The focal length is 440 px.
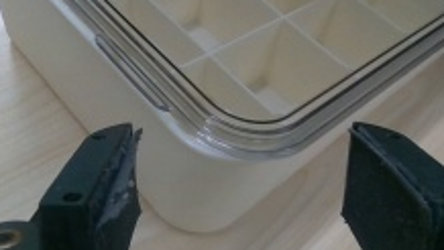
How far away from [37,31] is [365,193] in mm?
177

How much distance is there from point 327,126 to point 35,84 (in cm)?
16.7

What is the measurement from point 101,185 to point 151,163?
0.345ft

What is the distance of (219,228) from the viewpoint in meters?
0.207

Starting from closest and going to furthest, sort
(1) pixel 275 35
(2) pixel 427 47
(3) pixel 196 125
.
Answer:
(3) pixel 196 125 → (2) pixel 427 47 → (1) pixel 275 35

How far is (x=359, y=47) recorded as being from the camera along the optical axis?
28.7cm

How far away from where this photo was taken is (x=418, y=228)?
0.076 m

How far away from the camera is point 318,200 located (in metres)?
0.238

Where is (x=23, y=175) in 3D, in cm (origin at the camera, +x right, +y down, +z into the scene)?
(-9.6, 2.5, 20.8)

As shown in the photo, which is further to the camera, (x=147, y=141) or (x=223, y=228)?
(x=223, y=228)

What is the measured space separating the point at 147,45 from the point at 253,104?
0.066 m

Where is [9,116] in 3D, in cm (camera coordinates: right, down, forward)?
(-11.2, -0.4, 22.7)

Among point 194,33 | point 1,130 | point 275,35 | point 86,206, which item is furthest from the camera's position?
point 194,33

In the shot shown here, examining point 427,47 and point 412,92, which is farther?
point 412,92

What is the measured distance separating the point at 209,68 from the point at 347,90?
0.074 meters

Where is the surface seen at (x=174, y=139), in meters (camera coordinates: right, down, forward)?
(-0.016, 0.005, 0.150)

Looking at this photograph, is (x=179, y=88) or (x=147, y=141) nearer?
(x=179, y=88)

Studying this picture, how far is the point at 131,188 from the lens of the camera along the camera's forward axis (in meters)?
0.093

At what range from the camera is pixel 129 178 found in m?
0.093

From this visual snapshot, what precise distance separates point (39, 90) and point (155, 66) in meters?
0.117

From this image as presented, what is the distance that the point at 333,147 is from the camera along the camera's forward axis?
10.37 inches

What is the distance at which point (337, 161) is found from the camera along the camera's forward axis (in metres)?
0.258

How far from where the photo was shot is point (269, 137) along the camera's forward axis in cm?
14.6
